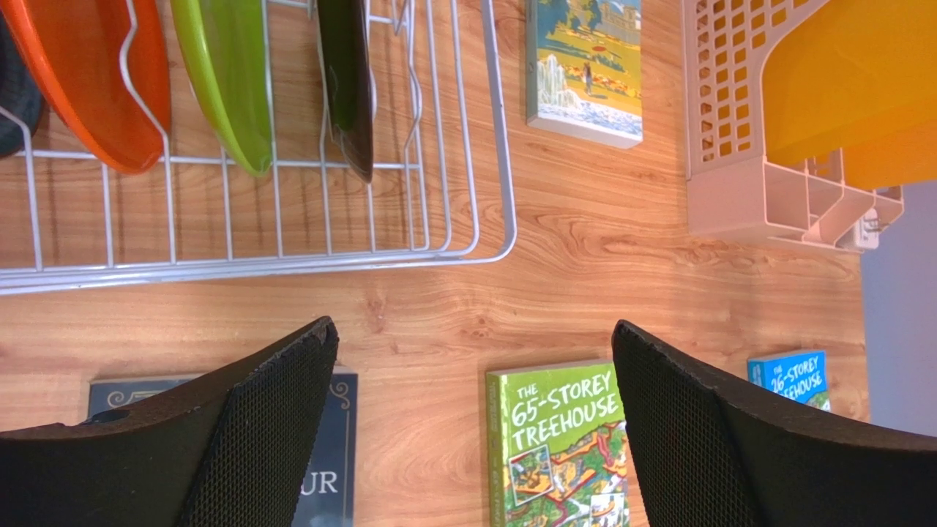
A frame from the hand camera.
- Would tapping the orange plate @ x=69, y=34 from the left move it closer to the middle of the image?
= yes
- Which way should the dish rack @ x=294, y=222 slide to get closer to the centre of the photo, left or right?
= right
